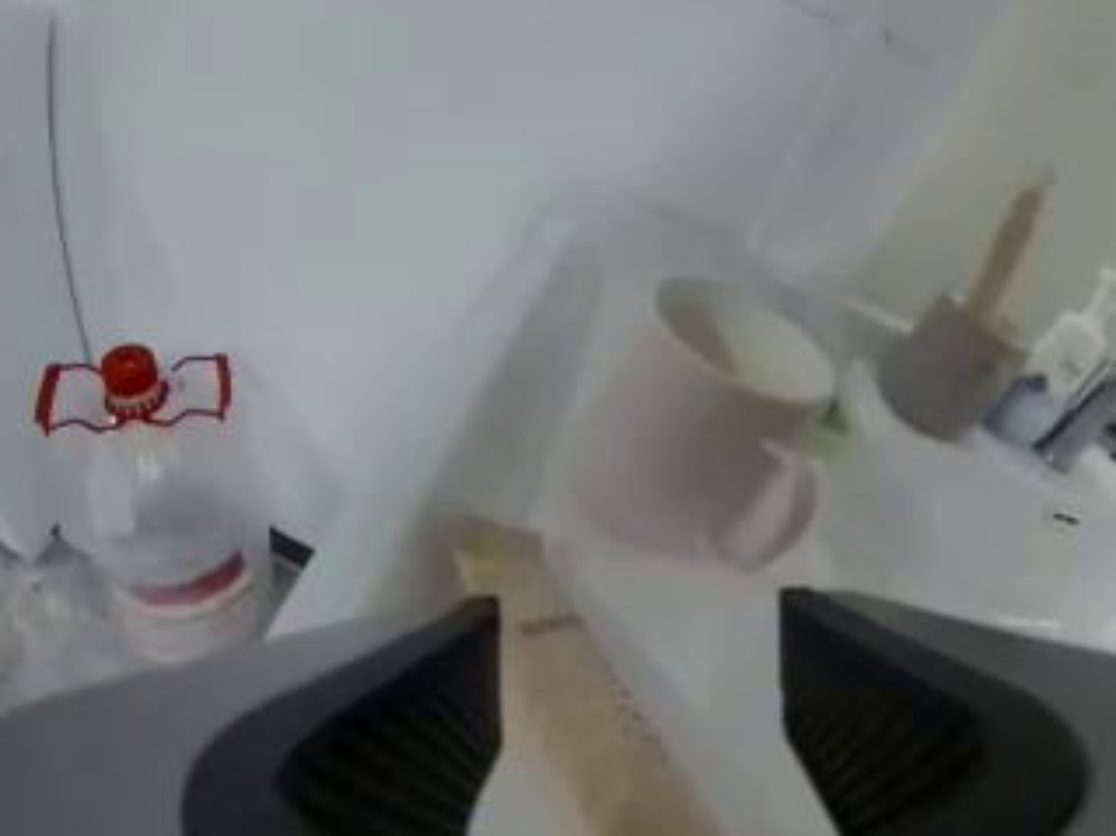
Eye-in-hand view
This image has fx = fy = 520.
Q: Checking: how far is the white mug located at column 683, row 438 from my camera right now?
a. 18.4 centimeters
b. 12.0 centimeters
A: a
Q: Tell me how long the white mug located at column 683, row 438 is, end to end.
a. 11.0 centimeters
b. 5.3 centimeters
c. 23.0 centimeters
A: a
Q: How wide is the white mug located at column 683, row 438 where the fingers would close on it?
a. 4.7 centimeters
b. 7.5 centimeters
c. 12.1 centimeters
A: b
